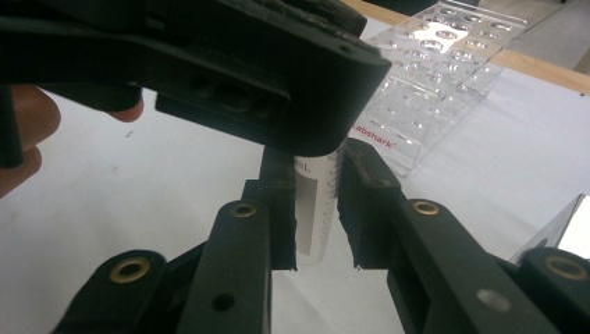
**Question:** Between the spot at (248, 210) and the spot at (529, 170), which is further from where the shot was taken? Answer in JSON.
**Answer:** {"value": "spot at (529, 170)"}

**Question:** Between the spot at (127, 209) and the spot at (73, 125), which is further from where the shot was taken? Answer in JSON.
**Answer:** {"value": "spot at (73, 125)"}

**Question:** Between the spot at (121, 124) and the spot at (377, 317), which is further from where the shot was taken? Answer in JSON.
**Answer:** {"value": "spot at (121, 124)"}

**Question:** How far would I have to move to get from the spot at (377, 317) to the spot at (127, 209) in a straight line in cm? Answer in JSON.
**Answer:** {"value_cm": 17.4}

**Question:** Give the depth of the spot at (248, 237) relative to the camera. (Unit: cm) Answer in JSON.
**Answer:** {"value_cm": 6.4}

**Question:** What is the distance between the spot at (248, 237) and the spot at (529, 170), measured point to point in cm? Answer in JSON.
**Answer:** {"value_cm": 25.9}

